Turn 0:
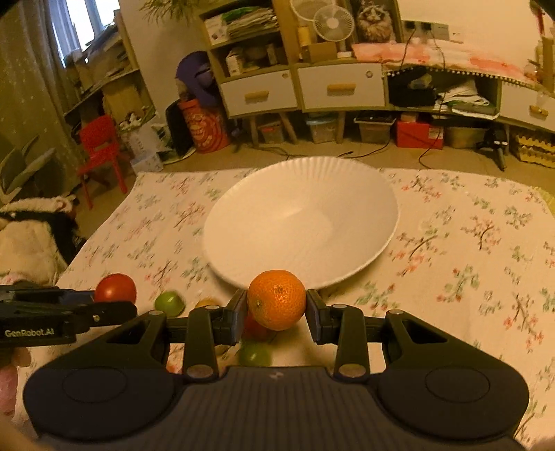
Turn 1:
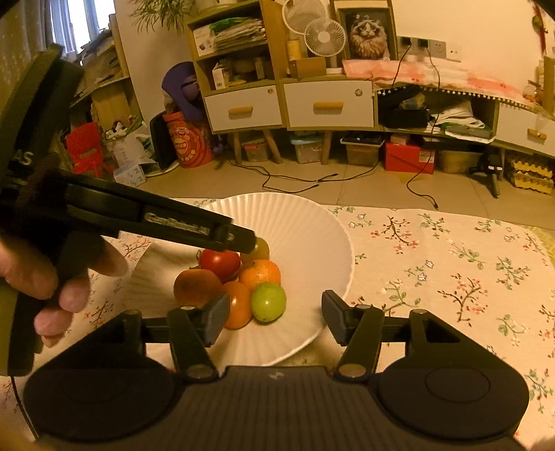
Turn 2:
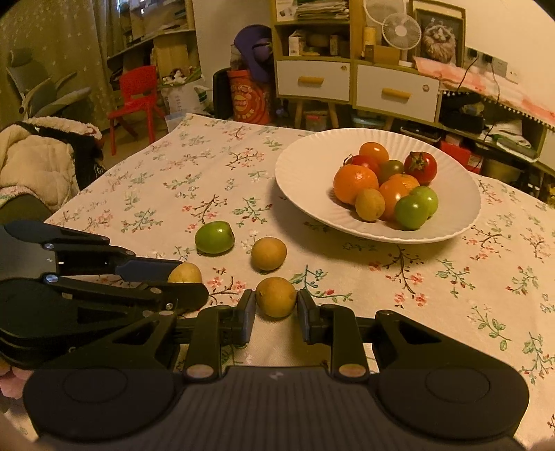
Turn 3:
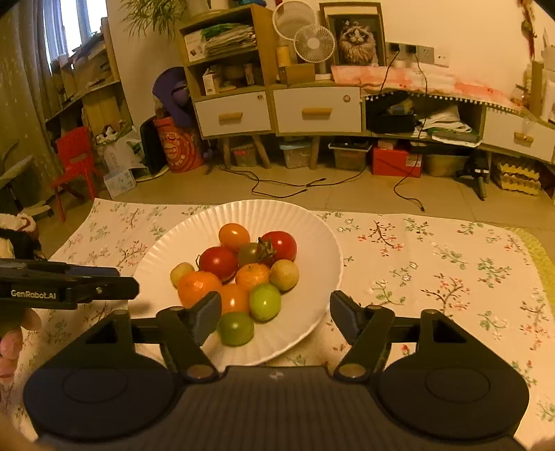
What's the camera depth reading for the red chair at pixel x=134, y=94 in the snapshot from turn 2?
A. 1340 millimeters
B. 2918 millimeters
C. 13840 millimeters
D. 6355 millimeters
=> A
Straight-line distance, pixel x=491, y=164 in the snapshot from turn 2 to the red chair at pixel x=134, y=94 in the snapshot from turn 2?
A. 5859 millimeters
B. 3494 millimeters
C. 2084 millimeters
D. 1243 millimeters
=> C
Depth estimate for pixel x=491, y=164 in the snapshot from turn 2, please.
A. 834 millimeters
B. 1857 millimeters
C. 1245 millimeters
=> A
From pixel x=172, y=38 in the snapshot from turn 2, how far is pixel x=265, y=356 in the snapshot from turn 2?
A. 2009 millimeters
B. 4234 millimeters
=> A
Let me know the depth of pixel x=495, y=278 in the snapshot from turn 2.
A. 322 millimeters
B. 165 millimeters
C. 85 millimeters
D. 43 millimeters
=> B
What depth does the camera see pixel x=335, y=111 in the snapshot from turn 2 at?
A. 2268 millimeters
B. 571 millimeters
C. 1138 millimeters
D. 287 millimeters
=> C
